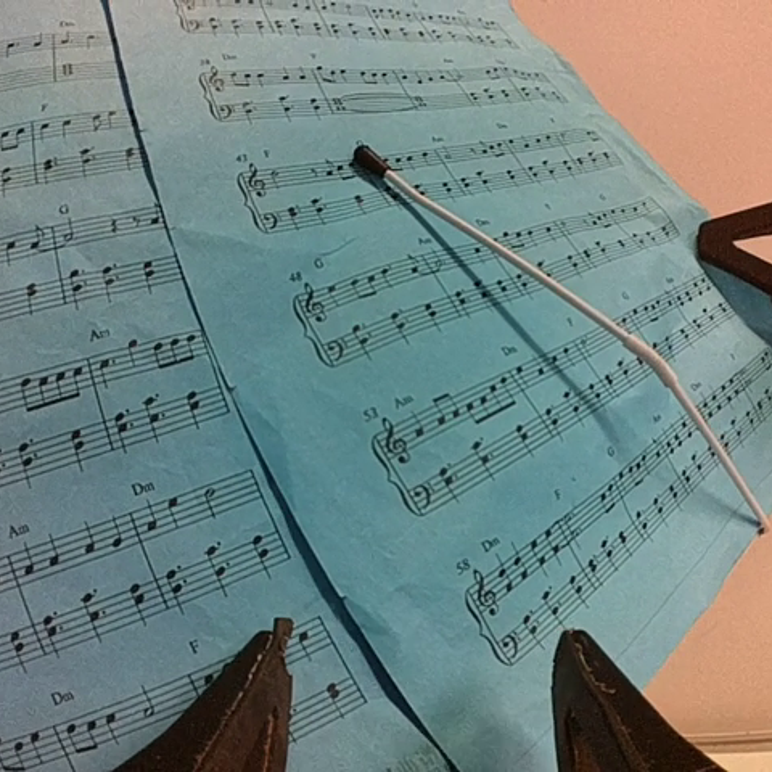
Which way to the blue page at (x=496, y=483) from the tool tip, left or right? Hmm, right.
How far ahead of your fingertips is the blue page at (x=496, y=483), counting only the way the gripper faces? 2 in from the fingertips.
